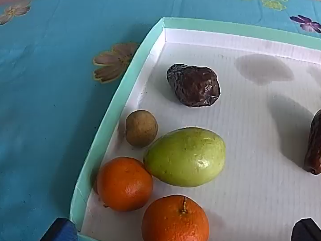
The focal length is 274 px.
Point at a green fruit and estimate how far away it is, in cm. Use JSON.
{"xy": [186, 156], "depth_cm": 16.5}
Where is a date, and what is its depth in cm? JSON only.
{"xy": [194, 85], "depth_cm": 20.5}
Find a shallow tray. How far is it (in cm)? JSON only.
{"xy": [116, 102], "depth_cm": 20.4}
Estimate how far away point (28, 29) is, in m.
0.339
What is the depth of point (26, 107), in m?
0.242
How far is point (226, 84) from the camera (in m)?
0.246
